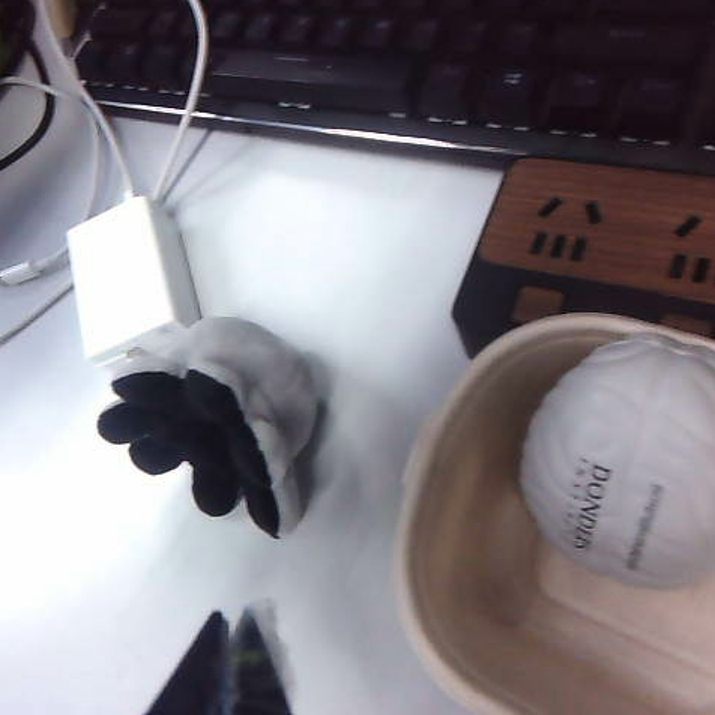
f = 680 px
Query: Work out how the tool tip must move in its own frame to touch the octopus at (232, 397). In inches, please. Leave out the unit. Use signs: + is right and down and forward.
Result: (-0.5, 1.6, 4.4)
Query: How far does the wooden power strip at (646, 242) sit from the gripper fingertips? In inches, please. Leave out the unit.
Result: 7.3
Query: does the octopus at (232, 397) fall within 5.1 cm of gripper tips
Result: no
